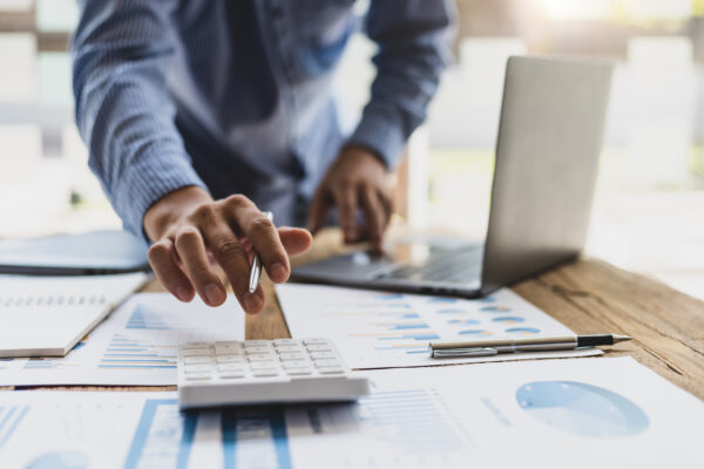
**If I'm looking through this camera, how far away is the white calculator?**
62.1 cm

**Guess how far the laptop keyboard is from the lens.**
97.9 cm

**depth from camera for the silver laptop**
85.0 cm

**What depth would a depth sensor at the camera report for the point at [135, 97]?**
90.7 cm

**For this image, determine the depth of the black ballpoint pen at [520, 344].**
70.6 cm

